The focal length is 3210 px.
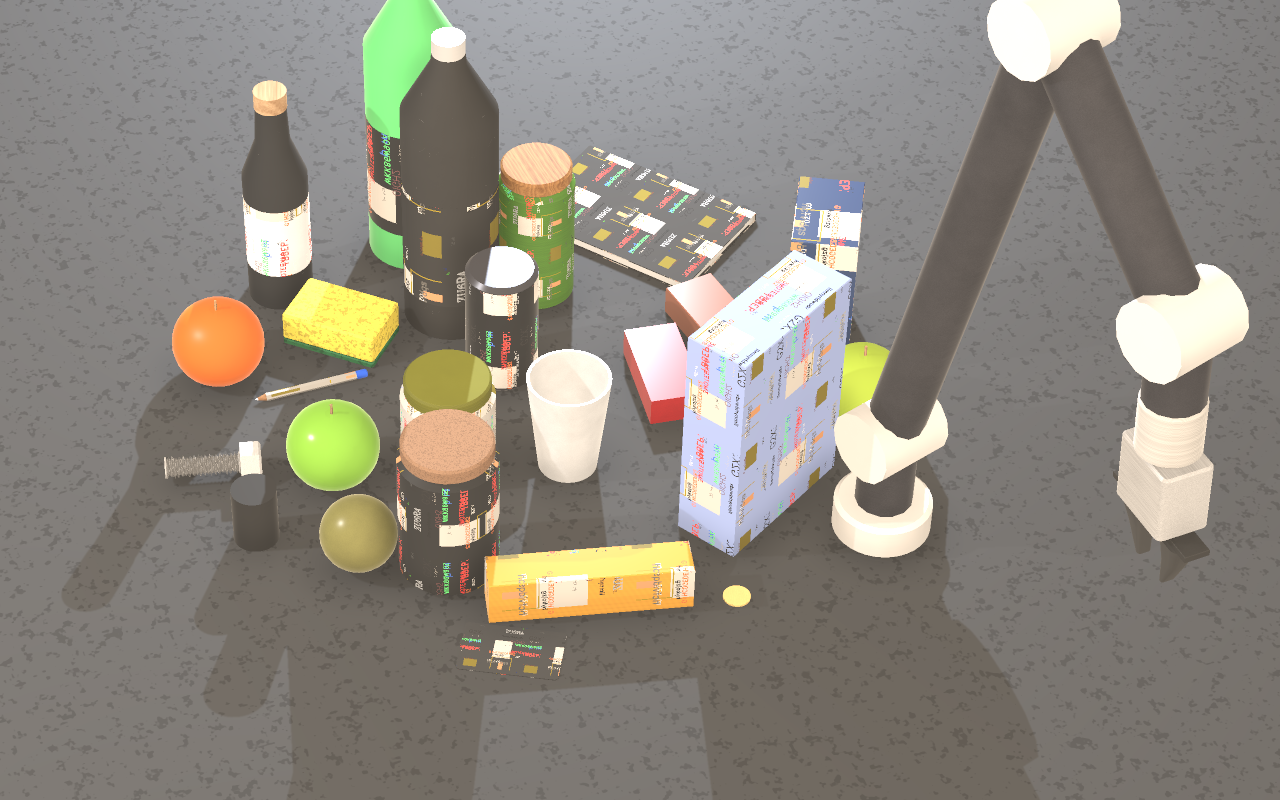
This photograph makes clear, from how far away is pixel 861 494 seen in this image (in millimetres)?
2753

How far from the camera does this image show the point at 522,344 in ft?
9.44

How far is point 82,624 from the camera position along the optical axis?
268.2 cm

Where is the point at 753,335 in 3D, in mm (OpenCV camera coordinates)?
(94, -53, 2646)

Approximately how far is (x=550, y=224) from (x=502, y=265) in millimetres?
91

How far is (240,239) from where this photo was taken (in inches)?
120.48

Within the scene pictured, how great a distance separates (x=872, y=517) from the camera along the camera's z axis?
2.75m

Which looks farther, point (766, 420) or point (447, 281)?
point (447, 281)

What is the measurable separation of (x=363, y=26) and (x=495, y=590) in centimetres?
86.5

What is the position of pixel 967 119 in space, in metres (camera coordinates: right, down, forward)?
(0.330, -0.283, 3.234)

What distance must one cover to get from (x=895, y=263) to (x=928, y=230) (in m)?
0.06

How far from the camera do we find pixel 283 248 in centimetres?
293.8

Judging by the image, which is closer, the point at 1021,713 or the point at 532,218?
the point at 1021,713

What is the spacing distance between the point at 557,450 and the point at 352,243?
386 millimetres

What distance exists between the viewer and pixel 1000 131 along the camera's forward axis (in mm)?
2391

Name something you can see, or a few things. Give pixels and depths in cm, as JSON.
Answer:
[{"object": "book", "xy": [650, 219], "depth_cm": 308.5}, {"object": "block", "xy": [658, 369], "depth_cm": 289.9}]

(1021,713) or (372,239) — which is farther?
(372,239)

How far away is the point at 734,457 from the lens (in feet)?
8.82
